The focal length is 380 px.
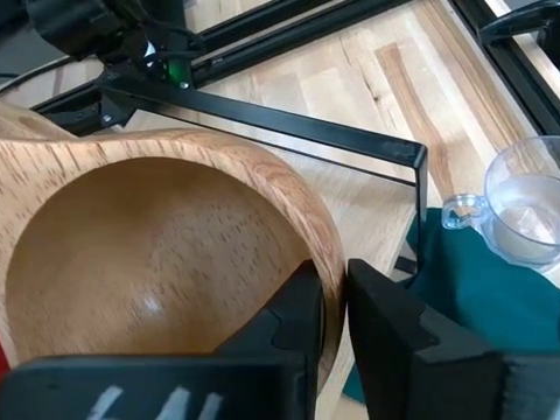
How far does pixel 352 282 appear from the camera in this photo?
0.091 m

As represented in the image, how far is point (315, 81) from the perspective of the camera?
430 mm

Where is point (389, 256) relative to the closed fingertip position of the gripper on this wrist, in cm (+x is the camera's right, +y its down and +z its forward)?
(3.2, 0.2, 5.8)

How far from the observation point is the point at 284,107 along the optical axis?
42.8cm

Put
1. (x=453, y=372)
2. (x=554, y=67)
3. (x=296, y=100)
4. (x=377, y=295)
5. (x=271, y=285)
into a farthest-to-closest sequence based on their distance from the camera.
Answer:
(x=296, y=100)
(x=554, y=67)
(x=271, y=285)
(x=377, y=295)
(x=453, y=372)

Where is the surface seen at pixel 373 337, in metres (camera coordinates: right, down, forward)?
(0.019, 0.026, 0.077)

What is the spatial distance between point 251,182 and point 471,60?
1.242ft

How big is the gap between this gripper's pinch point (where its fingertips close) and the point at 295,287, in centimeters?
2.8

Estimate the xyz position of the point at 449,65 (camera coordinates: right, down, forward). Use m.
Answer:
(0.175, -0.149, 0.380)

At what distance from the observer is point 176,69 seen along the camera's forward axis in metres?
0.467

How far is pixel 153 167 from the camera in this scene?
112mm

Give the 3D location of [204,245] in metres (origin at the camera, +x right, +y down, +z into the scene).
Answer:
(-0.026, 0.013, 0.136)

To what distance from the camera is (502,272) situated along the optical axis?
25.3 centimetres

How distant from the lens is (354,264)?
10.0cm

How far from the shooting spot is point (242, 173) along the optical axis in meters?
0.087

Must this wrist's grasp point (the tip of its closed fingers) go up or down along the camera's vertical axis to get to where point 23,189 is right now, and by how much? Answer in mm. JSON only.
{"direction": "up", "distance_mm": 24}

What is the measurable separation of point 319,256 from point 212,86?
432mm

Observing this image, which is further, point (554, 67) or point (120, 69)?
point (120, 69)

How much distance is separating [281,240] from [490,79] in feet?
1.118

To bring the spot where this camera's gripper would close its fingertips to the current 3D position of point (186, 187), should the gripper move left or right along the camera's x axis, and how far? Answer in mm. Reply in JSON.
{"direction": "left", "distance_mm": 46}

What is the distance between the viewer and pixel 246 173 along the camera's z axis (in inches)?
3.42

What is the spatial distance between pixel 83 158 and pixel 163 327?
3.01 inches

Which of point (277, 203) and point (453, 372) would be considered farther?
point (277, 203)

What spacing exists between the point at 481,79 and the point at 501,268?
20.5 cm

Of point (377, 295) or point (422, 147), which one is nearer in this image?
point (377, 295)

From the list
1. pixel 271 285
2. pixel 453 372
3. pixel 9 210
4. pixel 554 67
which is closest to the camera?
pixel 453 372

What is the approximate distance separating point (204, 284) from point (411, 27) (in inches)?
15.87
